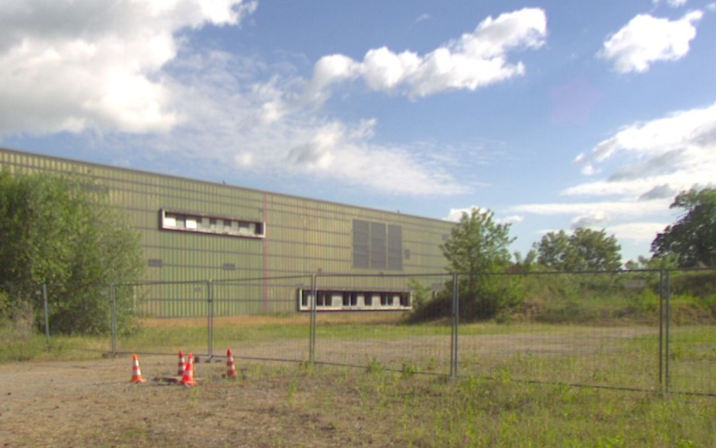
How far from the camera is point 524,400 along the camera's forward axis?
1126cm

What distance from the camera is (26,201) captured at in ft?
91.2

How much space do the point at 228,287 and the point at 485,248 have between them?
18567 millimetres

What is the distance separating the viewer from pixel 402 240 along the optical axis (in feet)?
260

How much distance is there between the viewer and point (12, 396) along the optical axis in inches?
448

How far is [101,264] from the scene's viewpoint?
93.9ft

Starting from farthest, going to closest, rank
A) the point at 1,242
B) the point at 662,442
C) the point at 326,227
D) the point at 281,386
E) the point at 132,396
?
the point at 326,227 > the point at 1,242 > the point at 281,386 > the point at 132,396 > the point at 662,442

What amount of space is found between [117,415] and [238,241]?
5027cm

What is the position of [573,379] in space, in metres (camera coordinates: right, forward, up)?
(3.29, 12.60, -2.36)

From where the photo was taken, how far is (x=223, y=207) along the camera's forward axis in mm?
58224

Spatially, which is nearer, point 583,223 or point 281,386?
point 281,386

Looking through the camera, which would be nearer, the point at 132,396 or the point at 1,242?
the point at 132,396

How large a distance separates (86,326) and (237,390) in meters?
17.6

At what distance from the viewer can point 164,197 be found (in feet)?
175

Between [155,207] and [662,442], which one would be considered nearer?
[662,442]

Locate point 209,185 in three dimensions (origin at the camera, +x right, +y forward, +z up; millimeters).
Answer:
(-10908, 57142, 2765)

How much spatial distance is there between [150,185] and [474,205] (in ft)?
72.3

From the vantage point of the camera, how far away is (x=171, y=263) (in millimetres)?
53420

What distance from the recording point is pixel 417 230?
268ft

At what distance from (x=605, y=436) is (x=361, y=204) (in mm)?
66069

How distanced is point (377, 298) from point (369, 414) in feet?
216

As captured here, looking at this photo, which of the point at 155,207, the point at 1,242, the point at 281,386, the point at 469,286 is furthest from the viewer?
the point at 469,286

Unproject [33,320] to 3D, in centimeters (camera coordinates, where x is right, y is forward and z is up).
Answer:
(-1003, 2307, -283)
